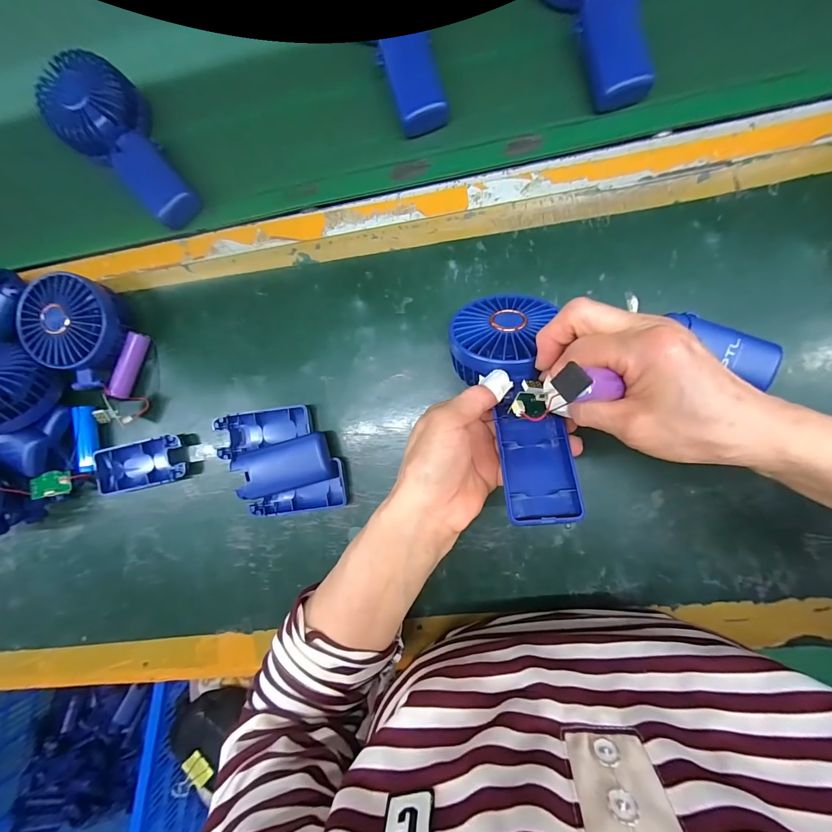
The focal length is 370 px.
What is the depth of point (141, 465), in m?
0.35
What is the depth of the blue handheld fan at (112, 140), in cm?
35.2
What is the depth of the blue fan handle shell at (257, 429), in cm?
34.8
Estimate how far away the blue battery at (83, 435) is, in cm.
36.1
